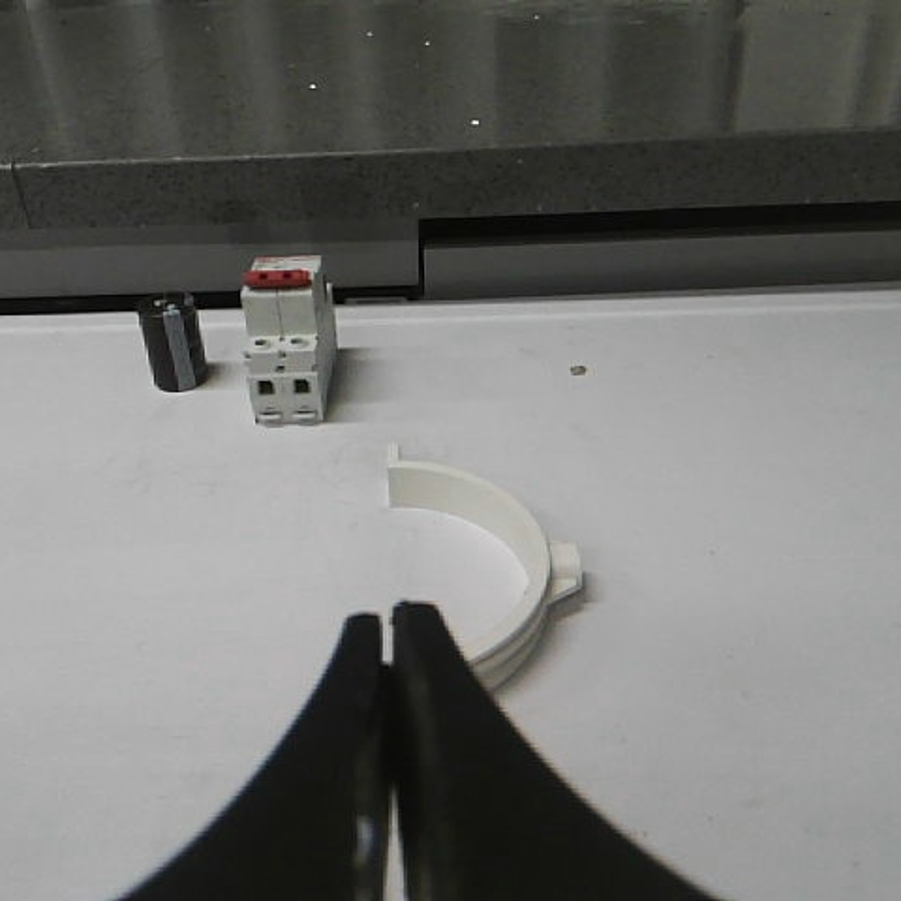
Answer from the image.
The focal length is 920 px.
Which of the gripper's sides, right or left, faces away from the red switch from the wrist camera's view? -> right
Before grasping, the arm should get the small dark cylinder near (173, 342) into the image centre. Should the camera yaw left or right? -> left
